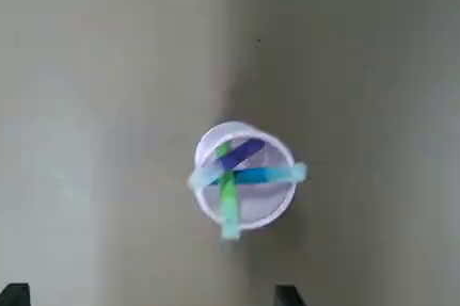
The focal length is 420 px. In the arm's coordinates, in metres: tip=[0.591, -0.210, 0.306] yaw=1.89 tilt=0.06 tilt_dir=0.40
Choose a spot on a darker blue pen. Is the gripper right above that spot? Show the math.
Darker blue pen: pixel (242, 151)
Spot straight below the gripper: (172, 150)
Error right in the image ≈ 0.070 m
Error up in the image ≈ 0.005 m
Image right, in the arm's axes = (cos(yaw), sin(yaw)) = (cos(1.89), sin(1.89)) = (-0.314, 0.949)
Image up, in the arm's axes = (-sin(yaw), cos(yaw)) = (-0.949, -0.314)
Move = error right × image right + error up × image up = 0.070 × (-0.314, 0.949) + 0.005 × (-0.949, -0.314) = (-0.027, 0.065) m
Target = tip + move = (0.591, -0.210) + (-0.027, 0.065) = (0.564, -0.145) m
Distance to move = √((-0.027)² + 0.065²) = 0.070 m
Lined up (within 0.02 m)? 0.070 ≥ 0.02, so no
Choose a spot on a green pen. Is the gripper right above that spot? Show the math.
Green pen: pixel (230, 205)
Spot straight below the gripper: (172, 150)
Error right in the image ≈ 0.053 m
Error up in the image ≈ -0.035 m
Image right, in the arm's axes = (cos(yaw), sin(yaw)) = (cos(1.89), sin(1.89)) = (-0.314, 0.949)
Image up, in the arm's axes = (-sin(yaw), cos(yaw)) = (-0.949, -0.314)
Move = error right × image right + error up × image up = 0.053 × (-0.314, 0.949) + (-0.035) × (-0.949, -0.314) = (0.017, 0.061) m
Target = tip + move = (0.591, -0.210) + (0.017, 0.061) = (0.608, -0.149) m
Distance to move = √(0.017² + 0.061²) = 0.063 m
Lined up (within 0.02 m)? 0.063 ≥ 0.02, so no
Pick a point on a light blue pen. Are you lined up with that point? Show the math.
Light blue pen: pixel (251, 176)
Spot straight below the gripper: (172, 150)
Error right in the image ≈ 0.074 m
Error up in the image ≈ -0.012 m
Image right, in the arm's axes = (cos(yaw), sin(yaw)) = (cos(1.89), sin(1.89)) = (-0.314, 0.949)
Image up, in the arm's axes = (-sin(yaw), cos(yaw)) = (-0.949, -0.314)
Move = error right × image right + error up × image up = 0.074 × (-0.314, 0.949) + (-0.012) × (-0.949, -0.314) = (-0.012, 0.074) m
Target = tip + move = (0.591, -0.210) + (-0.012, 0.074) = (0.579, -0.136) m
Distance to move = √((-0.012)² + 0.074²) = 0.075 m
Lined up (within 0.02 m)? 0.075 ≥ 0.02, so no
